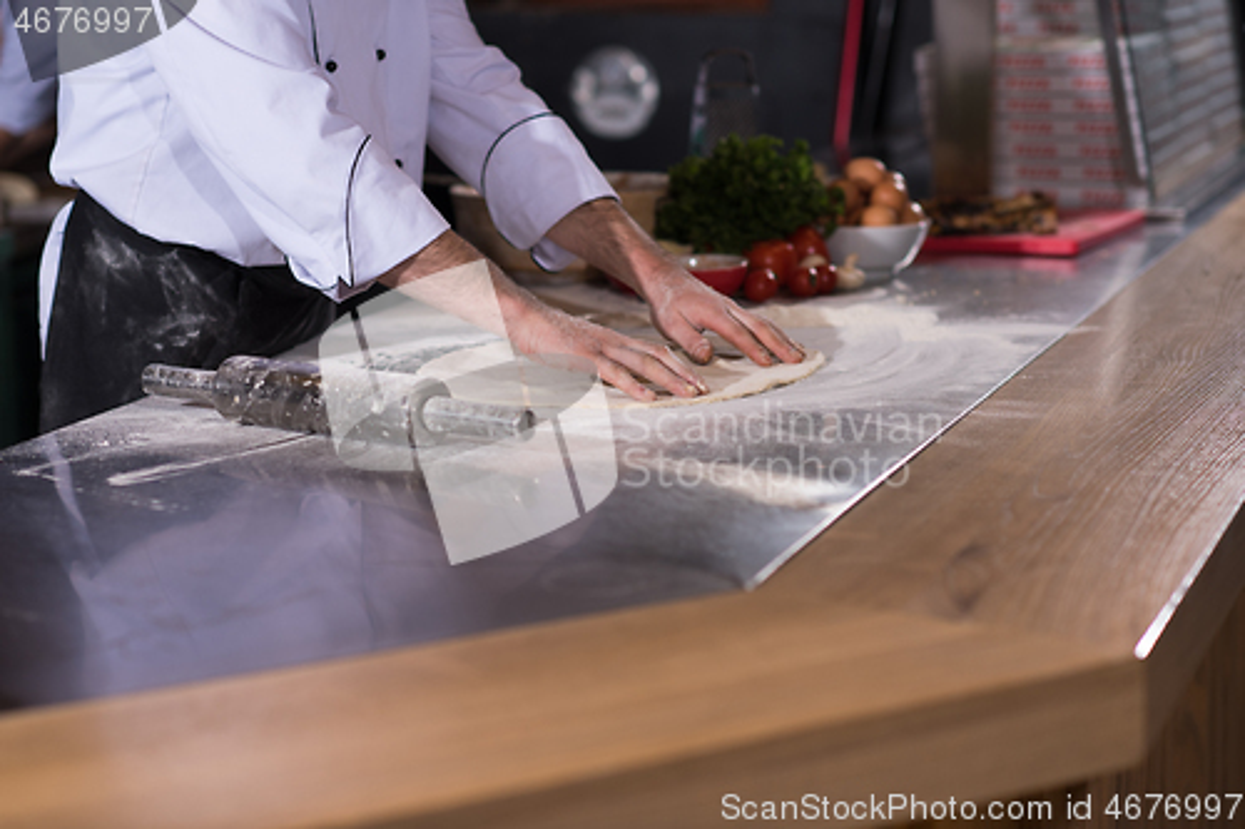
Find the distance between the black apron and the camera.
205 centimetres
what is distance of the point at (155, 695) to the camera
132 centimetres
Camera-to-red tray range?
268 centimetres
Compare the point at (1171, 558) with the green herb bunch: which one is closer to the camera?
the point at (1171, 558)
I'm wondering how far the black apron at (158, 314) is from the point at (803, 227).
87 centimetres
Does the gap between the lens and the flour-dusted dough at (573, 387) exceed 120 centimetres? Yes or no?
yes
